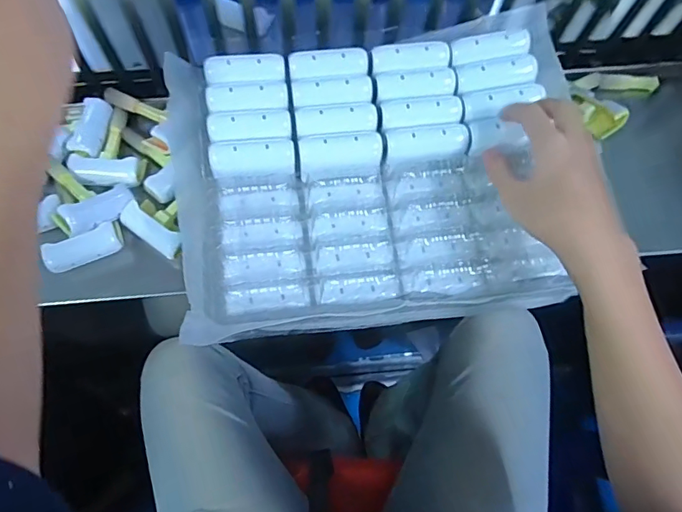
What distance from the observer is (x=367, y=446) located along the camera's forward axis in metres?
0.916

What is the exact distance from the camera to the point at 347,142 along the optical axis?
0.446m

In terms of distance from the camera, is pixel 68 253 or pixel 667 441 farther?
pixel 68 253

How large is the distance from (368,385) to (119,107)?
80.5 centimetres

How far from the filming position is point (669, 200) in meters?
0.655

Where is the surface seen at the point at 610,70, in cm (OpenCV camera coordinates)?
(33.2, -22.9, 62.0)

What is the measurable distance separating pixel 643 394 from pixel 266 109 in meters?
0.387

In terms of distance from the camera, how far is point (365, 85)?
474 mm

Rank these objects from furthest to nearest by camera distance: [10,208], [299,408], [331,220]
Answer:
[299,408] → [331,220] → [10,208]

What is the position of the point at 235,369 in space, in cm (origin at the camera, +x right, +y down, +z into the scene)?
(-15.3, 16.4, 67.1)

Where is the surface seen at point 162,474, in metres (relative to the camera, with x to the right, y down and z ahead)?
(-0.221, 0.270, 0.558)

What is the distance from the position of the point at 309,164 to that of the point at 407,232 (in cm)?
11.2

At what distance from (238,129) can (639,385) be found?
1.263 feet

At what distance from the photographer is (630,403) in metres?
0.346

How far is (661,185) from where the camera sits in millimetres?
662

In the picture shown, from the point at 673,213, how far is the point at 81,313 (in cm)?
80.9

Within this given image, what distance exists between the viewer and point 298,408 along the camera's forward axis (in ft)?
2.462

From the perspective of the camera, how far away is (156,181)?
0.512 metres

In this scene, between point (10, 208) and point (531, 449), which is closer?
point (10, 208)

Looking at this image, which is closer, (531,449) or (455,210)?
(455,210)

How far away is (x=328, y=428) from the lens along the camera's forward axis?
782 millimetres

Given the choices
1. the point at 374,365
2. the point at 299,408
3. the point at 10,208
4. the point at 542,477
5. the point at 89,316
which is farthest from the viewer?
the point at 374,365

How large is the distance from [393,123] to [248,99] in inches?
5.45
